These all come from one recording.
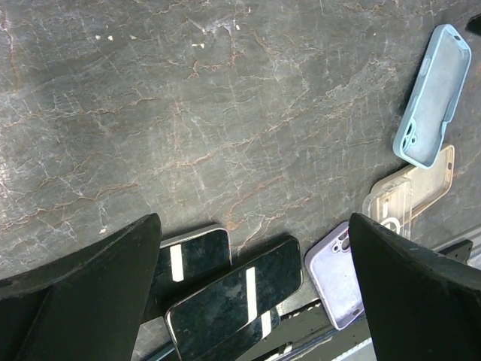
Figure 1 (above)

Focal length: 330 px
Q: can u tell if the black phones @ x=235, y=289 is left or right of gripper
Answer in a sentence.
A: To grasp the black phones @ x=235, y=289, the jaws have to slide left.
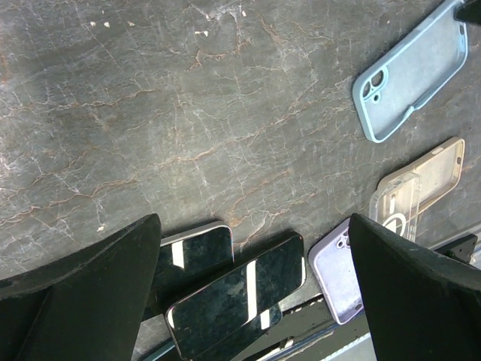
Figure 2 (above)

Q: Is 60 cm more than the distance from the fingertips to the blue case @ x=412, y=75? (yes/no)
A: yes
